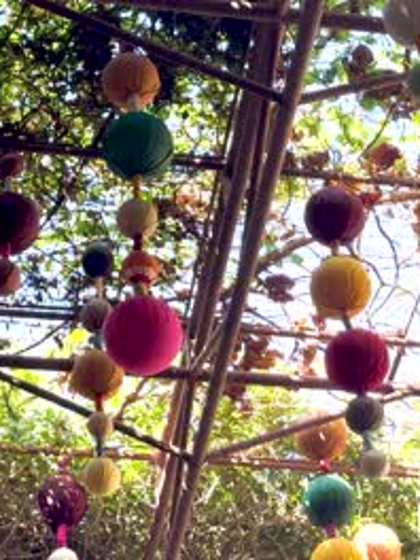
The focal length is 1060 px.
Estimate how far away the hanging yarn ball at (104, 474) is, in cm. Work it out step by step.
Edge pixels: (102, 456), (102, 496)
Real span ≈ 7.8 cm
Apparent span = 496 - 456 = 40 px
Depth = focal length · real span / apparent span = 1060 · 7.8 / 40 = 206.7 cm
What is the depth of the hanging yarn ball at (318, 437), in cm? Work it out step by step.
Edge pixels: (295, 438), (347, 438)
Real span ≈ 11.3 cm
Apparent span = 347 - 295 = 52 px
Depth = focal length · real span / apparent span = 1060 · 11.3 / 52 = 230.3 cm
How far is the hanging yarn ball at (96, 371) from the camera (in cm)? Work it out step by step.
Edge pixels: (73, 362), (120, 386)
Real span ≈ 9.3 cm
Apparent span = √((120 - 73)² + (386 - 362)²) = 53 px
Depth = focal length · real span / apparent span = 1060 · 9.3 / 53 = 186.0 cm
